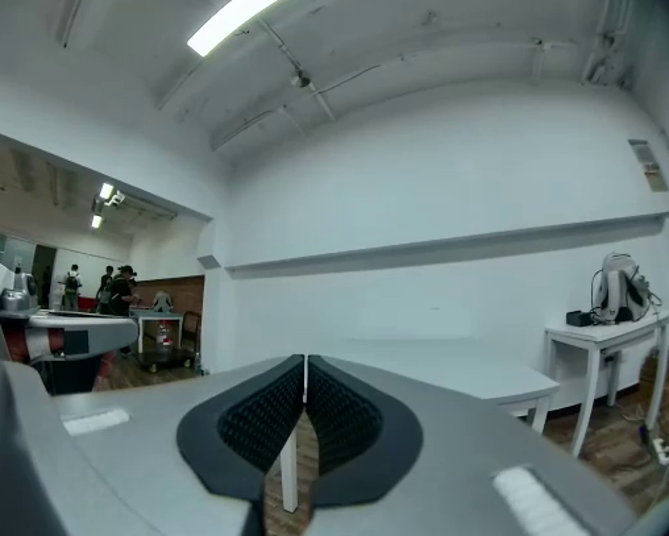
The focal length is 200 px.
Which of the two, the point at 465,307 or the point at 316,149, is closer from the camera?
the point at 465,307

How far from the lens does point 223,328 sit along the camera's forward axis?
2015 millimetres

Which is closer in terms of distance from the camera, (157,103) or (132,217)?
(157,103)

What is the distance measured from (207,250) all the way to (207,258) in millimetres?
102

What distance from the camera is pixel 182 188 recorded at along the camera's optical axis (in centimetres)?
174.7

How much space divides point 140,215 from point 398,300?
215.62 inches

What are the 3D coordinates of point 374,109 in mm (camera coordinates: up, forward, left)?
(1523, 1619, -425)

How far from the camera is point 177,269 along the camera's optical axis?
9.038 ft

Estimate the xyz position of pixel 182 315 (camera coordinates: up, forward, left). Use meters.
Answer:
(-0.777, 2.577, 2.381)

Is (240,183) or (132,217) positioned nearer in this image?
(240,183)

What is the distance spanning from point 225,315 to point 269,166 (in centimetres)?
181.1

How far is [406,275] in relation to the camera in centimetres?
147.2

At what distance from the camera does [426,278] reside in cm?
141.1

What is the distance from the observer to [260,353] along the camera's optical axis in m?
1.903

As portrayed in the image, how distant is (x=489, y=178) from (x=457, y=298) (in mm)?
883

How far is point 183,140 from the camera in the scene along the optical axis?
167.1 cm

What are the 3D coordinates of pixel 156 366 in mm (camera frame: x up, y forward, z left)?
(-1271, 1765, 2181)

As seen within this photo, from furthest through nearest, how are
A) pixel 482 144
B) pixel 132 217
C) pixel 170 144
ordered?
pixel 132 217 > pixel 170 144 > pixel 482 144

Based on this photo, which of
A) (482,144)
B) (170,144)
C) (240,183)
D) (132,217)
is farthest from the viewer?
(132,217)

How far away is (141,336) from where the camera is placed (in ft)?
6.491

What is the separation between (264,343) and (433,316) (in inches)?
62.59

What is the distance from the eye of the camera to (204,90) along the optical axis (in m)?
1.363

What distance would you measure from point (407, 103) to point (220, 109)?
198.8 centimetres
